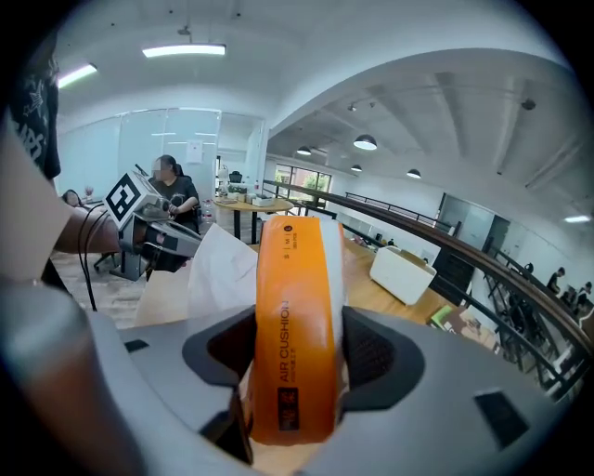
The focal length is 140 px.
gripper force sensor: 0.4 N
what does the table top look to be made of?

Wood, or wood-look laminate

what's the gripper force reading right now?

0.4 N

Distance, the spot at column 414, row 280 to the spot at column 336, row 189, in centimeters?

about 597.8 centimeters

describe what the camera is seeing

A gripper is holding an orange and white package over a wooden table beside a railing, in a bright office-like space with people in the background.

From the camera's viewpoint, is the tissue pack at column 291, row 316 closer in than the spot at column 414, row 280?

yep

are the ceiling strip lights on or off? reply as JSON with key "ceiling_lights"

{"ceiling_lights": "on"}

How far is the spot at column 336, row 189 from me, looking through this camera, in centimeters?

about 576.0 centimeters

